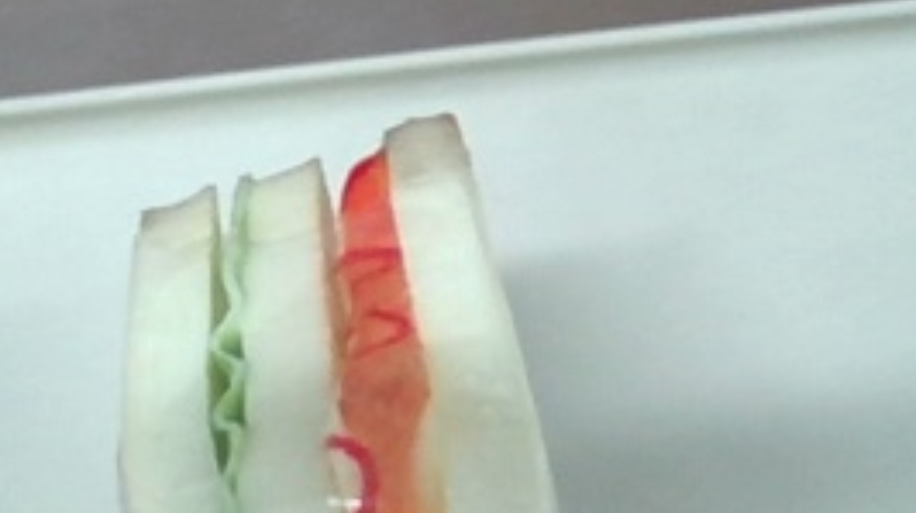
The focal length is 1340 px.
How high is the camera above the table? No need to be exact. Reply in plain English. The camera is at 12 inches.
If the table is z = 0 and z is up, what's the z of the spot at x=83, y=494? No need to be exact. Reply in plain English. It's 0 inches up.
